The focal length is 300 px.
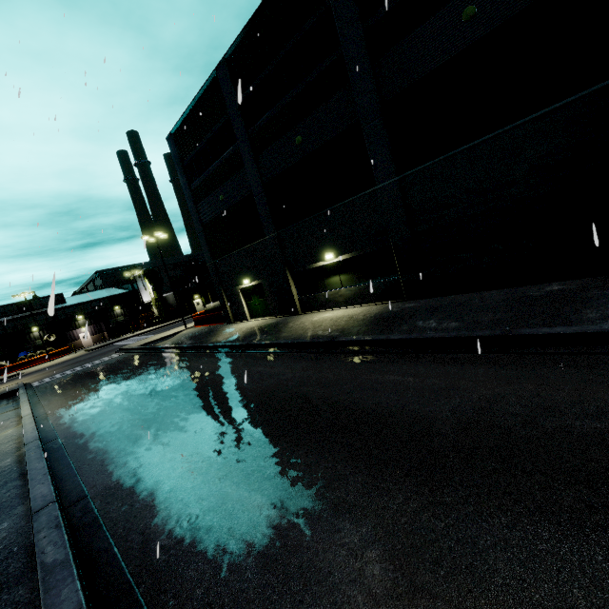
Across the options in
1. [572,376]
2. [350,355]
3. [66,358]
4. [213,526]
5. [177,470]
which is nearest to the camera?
[213,526]

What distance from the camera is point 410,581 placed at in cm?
262

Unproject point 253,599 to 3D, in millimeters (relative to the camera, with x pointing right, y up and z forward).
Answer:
(-476, -2761, 2846)

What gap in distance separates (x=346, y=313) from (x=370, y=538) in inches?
470

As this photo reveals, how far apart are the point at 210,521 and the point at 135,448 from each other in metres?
3.88

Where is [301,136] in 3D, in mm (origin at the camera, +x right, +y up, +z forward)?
(-166, 8373, 15180)

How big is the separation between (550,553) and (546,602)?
0.42 meters

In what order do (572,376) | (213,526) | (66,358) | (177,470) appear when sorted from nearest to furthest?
(213,526)
(572,376)
(177,470)
(66,358)

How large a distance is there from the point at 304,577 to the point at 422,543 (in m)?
1.16

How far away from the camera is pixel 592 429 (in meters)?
3.67

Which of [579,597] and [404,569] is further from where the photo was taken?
[404,569]

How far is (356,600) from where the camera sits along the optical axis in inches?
102

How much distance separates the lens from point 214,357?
1420 centimetres

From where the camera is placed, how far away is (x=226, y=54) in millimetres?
16750

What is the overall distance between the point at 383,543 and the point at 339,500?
0.78 metres

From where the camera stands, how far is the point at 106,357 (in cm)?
2836

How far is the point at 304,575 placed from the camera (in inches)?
116

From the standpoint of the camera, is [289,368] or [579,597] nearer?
[579,597]

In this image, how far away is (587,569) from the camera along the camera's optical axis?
7.70 ft

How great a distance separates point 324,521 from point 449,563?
133 cm

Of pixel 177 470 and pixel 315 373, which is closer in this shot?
pixel 177 470

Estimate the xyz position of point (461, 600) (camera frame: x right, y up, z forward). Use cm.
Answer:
(123, -232, 238)

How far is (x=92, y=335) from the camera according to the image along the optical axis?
55.8 meters
